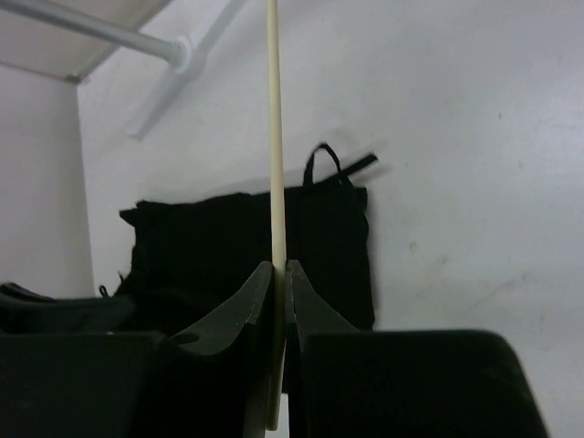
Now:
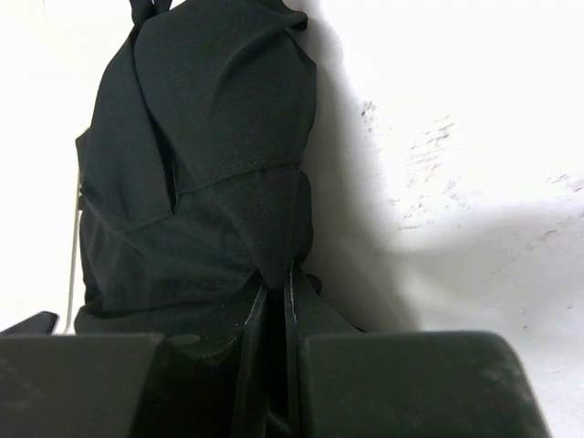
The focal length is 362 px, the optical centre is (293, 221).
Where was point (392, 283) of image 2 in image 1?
[410, 324]
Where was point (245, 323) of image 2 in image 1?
on the gripper
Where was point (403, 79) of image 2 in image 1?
[432, 239]
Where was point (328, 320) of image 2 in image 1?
on the gripper
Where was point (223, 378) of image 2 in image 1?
on the gripper
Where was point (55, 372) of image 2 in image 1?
on the gripper
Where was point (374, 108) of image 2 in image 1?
[417, 246]
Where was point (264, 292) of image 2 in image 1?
on the gripper
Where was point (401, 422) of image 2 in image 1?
on the gripper
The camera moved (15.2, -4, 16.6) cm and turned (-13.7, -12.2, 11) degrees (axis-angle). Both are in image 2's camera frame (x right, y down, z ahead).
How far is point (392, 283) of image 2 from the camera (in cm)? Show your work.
In image 1: (410, 324)
Lens distortion: small
Corrected for the turn = (410, 324) rotated by (13.7, 12.2, -11) degrees = (508, 207)
Parallax in x = 508 − 392 = 116 px
Pixels from centre = 508 − 293 = 215 px
Depth = (focal length × move right − pixels from centre × move ahead) / parallax = (362 × 15.2 − 215 × 16.6) / 116 = (5502.4 − 3569) / 116 = 1933.4 / 116 = 16.7 cm
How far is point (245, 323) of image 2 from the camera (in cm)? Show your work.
In image 1: it moves with the camera, so can't triangulate
Depth by eye ≈ 8.3 cm
